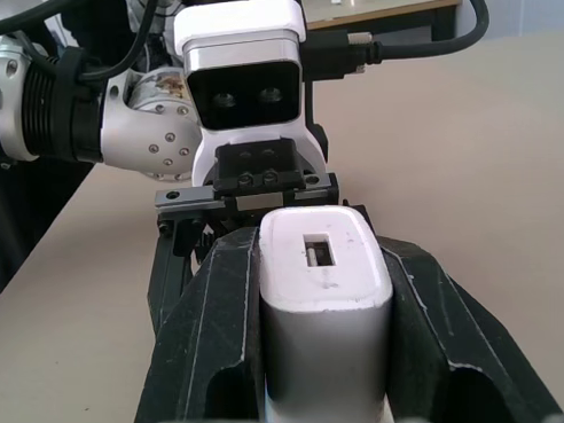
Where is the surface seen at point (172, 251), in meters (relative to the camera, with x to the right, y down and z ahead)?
(-0.042, 0.015, 0.172)

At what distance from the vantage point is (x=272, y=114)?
180mm

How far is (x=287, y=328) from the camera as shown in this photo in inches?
2.85

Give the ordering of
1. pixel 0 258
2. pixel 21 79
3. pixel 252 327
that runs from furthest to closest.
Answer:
1. pixel 0 258
2. pixel 21 79
3. pixel 252 327

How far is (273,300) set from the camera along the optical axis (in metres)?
0.073

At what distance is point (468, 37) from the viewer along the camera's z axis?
7.48 inches

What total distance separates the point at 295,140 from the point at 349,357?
5.14 inches

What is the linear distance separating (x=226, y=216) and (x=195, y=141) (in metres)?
0.090

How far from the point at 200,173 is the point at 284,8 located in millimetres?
85

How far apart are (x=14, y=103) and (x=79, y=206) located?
127 millimetres

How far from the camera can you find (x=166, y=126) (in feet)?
0.828

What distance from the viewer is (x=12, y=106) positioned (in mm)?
232

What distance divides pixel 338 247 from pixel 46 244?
26.7 centimetres

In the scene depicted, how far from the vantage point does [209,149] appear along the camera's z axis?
200 millimetres

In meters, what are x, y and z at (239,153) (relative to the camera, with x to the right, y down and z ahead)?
(-0.018, -0.025, 0.189)

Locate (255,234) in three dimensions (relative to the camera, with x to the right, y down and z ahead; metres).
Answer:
(-0.005, 0.004, 0.090)

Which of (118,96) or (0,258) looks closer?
(118,96)

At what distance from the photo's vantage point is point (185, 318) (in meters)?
0.065

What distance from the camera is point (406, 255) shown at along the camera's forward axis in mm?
82

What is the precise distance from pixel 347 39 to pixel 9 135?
18.6cm

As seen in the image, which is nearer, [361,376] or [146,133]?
[361,376]

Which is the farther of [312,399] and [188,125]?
[188,125]

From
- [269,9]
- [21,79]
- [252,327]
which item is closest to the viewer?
[252,327]
